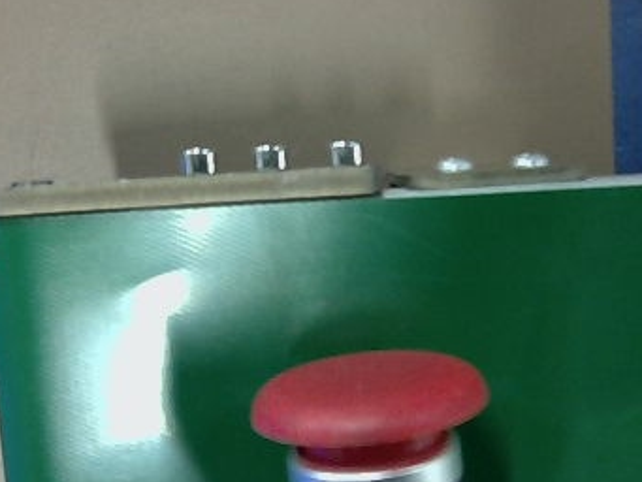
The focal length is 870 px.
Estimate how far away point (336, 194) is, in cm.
16.5
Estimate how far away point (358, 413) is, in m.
0.150
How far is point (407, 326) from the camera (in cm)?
16.9
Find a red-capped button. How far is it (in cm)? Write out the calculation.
Position in the image: (347, 403)
Edge pixels: (252, 424), (486, 386)
Size in pixels = sqrt((486 - 252)^2 + (424 - 386)^2) = 237 px
Physical size: about 4.3 cm
Depth = focal length * physical size / size in pixels = 870 * 4.3 / 237 = 15.8 cm
